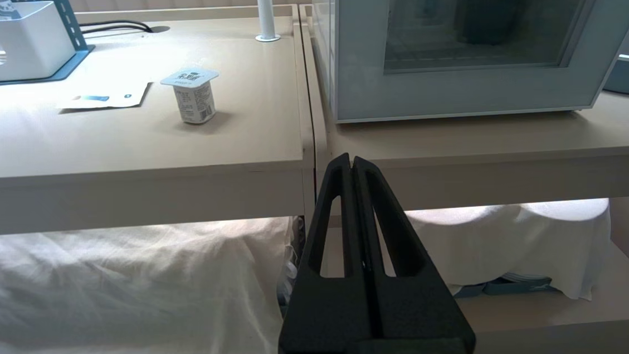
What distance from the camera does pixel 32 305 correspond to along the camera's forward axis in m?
0.768

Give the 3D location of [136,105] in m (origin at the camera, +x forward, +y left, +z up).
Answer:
(0.586, 0.283, 0.113)

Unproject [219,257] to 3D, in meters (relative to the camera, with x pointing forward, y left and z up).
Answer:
(0.732, 0.190, -0.162)

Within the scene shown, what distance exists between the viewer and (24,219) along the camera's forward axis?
491 millimetres

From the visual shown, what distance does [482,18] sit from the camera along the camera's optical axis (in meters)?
0.442

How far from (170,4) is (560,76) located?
0.933 metres

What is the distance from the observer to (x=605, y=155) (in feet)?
1.593

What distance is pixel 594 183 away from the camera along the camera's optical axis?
51.7 centimetres

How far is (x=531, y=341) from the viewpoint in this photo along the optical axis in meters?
0.845

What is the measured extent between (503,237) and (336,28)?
0.574 metres

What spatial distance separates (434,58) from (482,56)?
0.211 feet

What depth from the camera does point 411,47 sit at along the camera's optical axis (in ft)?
1.486

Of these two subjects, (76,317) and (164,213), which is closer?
(164,213)

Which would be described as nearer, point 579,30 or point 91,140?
point 579,30

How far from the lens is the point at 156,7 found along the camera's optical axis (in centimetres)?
98.8

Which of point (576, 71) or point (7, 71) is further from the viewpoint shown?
point (7, 71)

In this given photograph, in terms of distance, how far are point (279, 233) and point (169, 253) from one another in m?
0.230

